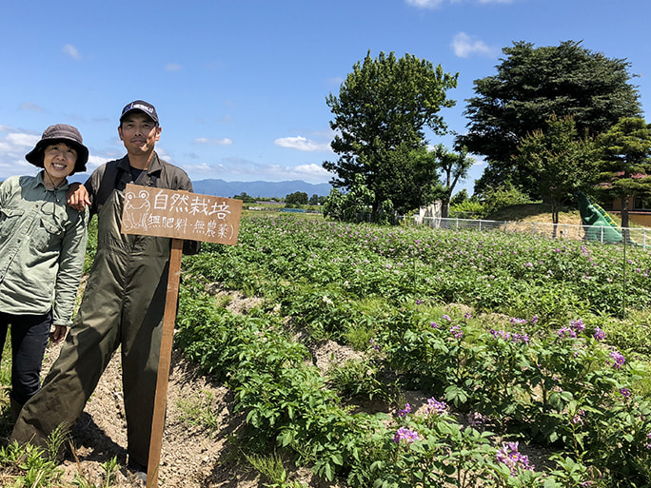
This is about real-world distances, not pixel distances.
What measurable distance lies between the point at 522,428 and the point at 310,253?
5.93 meters

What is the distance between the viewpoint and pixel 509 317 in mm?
5494

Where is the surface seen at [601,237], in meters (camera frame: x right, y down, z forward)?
(10.93, -0.26, 17.73)

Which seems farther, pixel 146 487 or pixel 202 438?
pixel 202 438

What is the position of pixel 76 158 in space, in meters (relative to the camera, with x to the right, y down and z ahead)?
(-1.50, -0.52, 2.61)

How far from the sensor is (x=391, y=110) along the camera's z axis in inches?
1333

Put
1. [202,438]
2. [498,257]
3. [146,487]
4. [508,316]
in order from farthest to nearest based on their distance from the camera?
1. [498,257]
2. [508,316]
3. [202,438]
4. [146,487]

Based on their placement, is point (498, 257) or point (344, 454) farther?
point (498, 257)

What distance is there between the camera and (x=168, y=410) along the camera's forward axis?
3676mm

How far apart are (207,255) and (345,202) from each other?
21.3 m

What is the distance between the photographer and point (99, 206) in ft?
8.95

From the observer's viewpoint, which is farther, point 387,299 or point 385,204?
point 385,204

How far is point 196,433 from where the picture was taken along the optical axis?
3249 millimetres

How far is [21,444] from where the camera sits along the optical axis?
254 cm

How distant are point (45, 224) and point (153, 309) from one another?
784mm

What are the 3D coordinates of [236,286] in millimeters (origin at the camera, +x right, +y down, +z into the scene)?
(-1387, 667, 6800)

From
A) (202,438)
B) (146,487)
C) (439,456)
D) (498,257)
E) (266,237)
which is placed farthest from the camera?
(266,237)

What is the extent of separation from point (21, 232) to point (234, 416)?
1.91 metres

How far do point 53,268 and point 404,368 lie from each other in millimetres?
2647

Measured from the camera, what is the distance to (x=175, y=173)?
2858 millimetres

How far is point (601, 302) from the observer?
253 inches

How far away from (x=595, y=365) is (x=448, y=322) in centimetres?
155

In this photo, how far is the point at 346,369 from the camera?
3648 millimetres
